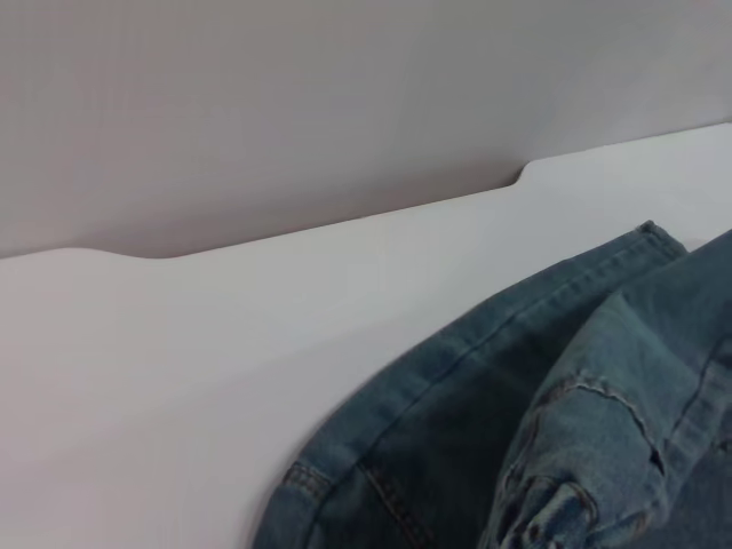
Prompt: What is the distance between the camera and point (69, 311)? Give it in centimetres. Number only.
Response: 36.7

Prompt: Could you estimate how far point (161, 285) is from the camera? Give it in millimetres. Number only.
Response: 397

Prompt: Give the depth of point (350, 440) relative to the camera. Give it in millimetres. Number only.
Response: 350

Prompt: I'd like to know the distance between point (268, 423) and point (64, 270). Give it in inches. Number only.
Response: 5.7

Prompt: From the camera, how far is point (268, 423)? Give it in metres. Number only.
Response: 0.351

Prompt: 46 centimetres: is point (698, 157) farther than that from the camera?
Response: yes

